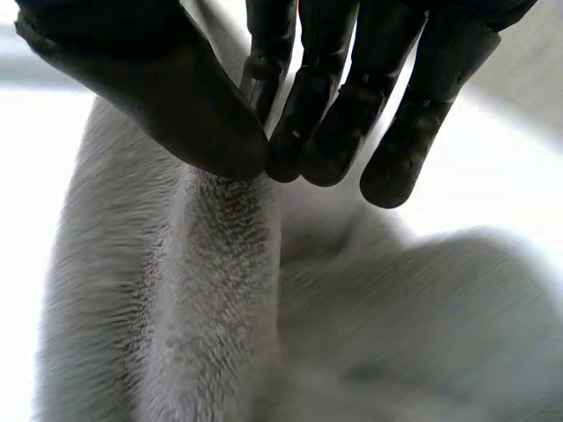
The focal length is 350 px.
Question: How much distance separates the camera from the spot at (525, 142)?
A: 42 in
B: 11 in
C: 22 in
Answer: C

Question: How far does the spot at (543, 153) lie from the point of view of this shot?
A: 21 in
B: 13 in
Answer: A

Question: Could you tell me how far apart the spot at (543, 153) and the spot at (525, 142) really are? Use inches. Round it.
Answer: 1 in

